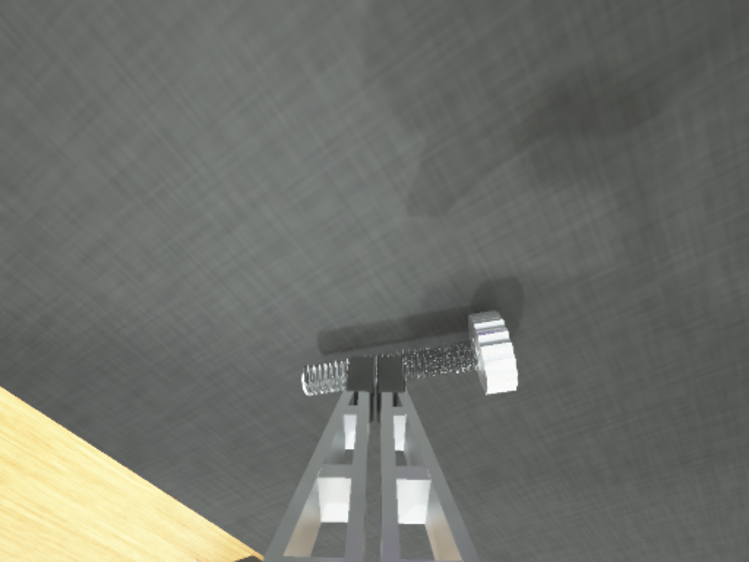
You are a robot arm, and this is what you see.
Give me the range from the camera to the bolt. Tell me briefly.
Its depth is about 16.2 cm.

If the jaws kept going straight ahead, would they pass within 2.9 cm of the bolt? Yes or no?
no

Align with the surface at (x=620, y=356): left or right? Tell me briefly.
The answer is right.

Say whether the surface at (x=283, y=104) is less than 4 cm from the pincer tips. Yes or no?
no

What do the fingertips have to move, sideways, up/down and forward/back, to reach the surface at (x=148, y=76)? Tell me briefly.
Shift 8.8 cm left, 8.5 cm up and 6.6 cm forward.

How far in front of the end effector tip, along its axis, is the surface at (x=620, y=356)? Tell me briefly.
7.0 cm along the approach axis.

